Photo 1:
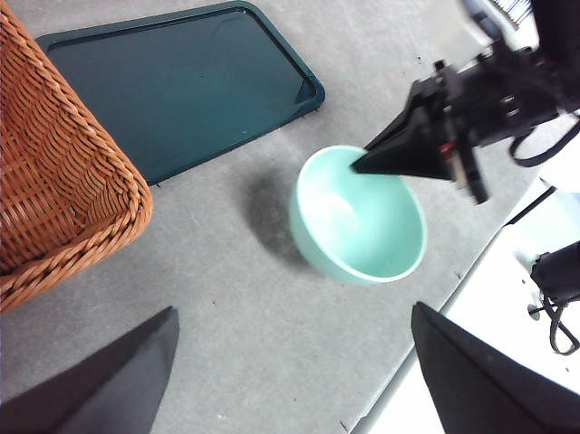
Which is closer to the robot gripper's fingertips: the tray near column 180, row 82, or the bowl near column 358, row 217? The bowl.
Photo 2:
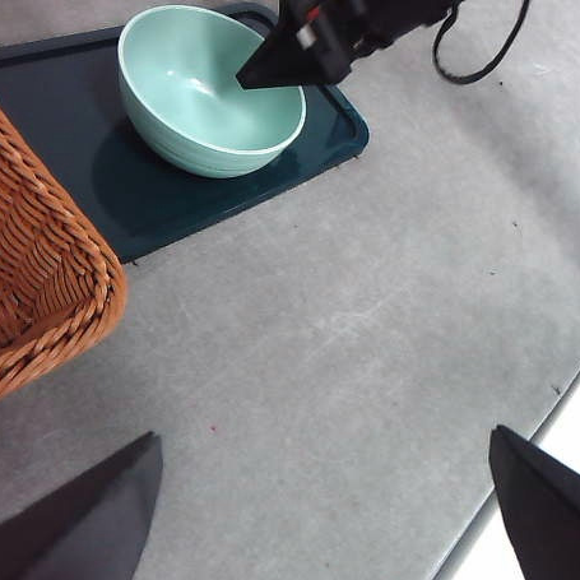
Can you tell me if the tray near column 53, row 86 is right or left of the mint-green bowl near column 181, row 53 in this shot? Left.
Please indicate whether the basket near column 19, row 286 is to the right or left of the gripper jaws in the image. Left.
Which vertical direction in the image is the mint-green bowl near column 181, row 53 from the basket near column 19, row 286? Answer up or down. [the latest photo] Up.
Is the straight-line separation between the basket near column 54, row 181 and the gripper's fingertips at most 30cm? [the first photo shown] Yes.
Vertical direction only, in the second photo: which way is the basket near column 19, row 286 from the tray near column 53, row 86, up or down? Down.
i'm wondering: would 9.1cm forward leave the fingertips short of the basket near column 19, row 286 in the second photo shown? Yes.
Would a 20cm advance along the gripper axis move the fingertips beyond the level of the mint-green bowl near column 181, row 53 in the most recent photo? No.
